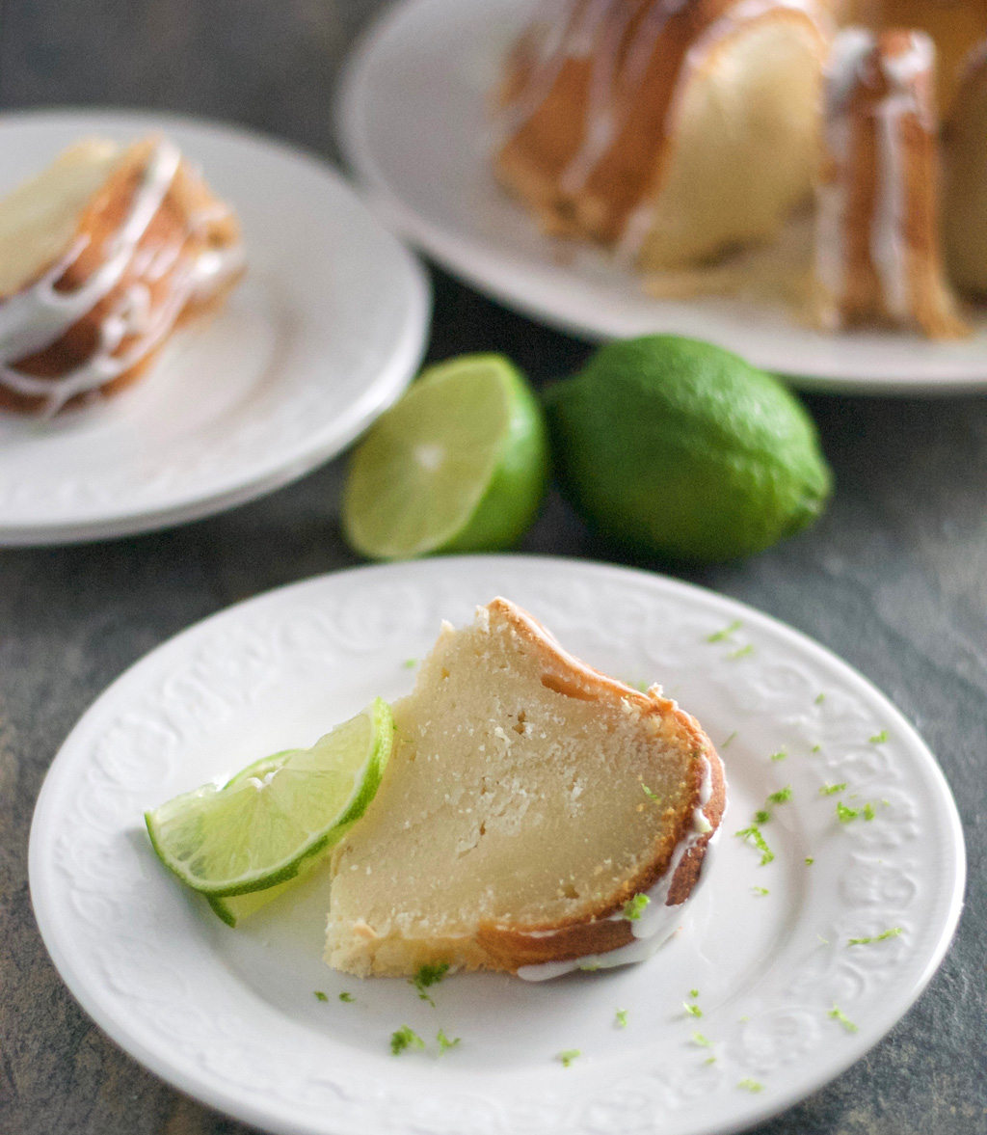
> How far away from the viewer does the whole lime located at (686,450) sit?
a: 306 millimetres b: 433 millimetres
b
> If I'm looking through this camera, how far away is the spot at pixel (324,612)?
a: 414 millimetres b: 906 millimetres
a
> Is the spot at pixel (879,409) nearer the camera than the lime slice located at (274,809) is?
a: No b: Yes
a
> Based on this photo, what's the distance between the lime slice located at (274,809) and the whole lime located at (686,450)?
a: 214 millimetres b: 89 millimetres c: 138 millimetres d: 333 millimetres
c
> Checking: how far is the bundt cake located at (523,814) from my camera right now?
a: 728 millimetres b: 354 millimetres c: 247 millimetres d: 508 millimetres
b
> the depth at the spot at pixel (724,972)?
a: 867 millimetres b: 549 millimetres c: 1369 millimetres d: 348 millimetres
d
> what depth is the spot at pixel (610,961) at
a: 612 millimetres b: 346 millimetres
b
